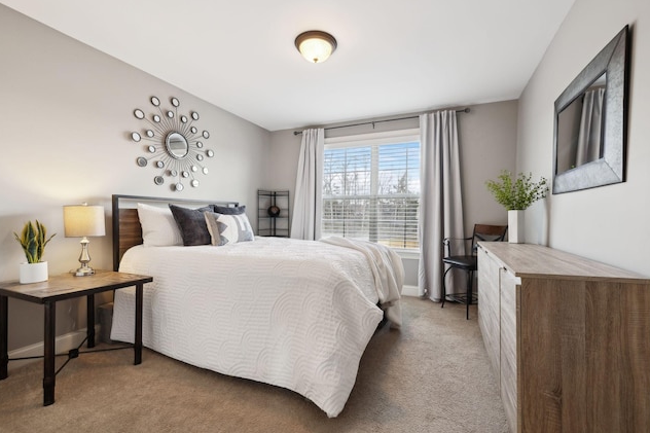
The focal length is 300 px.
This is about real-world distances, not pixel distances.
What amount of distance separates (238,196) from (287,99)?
5.01ft

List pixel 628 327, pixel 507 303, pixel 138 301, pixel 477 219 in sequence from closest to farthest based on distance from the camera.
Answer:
pixel 628 327 → pixel 507 303 → pixel 138 301 → pixel 477 219

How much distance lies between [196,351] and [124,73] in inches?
101

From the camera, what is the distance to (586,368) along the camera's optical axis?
1.14 meters

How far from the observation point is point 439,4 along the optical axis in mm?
1992

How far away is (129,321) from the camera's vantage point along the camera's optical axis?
7.70ft

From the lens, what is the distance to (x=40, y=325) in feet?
7.30

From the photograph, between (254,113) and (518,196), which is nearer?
(518,196)

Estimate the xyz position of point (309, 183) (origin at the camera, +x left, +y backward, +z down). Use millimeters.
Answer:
(243, -4530, -501)

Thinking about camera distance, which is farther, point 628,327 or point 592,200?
point 592,200

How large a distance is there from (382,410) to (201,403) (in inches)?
39.7

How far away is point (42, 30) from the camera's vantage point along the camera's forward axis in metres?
2.21

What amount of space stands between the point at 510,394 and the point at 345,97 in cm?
316

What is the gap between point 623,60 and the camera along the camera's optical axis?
1.34 meters

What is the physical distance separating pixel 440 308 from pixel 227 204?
298cm

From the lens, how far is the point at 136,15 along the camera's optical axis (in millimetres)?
2108

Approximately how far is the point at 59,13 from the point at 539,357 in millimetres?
3507

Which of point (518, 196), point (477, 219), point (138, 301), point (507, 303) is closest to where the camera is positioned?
point (507, 303)

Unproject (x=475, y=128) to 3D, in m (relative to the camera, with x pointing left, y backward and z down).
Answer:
(-1.89, -3.75, -1.11)

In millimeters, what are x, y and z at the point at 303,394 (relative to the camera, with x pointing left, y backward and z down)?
(115, -1617, 964)

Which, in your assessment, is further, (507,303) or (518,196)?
(518,196)

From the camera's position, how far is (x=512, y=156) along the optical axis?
3625 millimetres

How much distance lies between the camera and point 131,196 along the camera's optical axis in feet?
9.08
